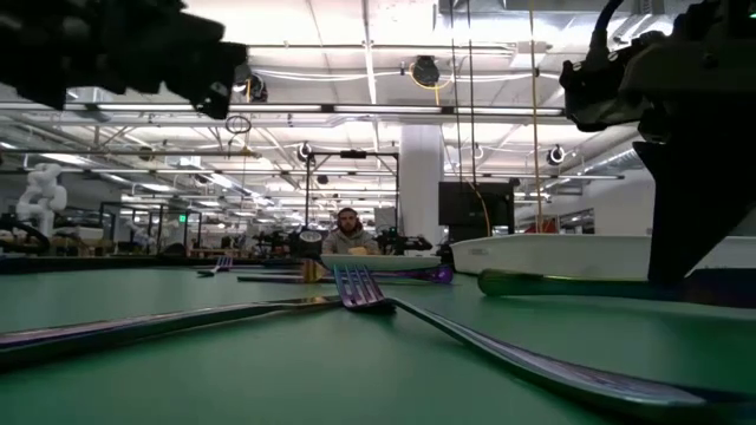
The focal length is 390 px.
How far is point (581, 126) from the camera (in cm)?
26.6
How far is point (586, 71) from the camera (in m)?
0.218
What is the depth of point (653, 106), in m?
0.234
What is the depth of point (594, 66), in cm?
21.5
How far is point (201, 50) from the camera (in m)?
0.317
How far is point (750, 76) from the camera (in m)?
0.131
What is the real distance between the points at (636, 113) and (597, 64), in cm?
5.5
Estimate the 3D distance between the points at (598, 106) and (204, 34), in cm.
26.6
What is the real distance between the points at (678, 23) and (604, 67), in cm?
4.5
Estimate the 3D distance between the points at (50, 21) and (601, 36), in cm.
34.3
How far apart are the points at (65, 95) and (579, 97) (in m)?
0.440
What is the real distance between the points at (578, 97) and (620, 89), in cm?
8.5
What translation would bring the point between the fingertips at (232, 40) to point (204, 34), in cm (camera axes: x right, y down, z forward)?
-1.3, 0.3, -1.5
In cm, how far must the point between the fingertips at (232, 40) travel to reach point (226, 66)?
2.6
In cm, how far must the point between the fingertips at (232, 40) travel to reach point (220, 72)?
3.4
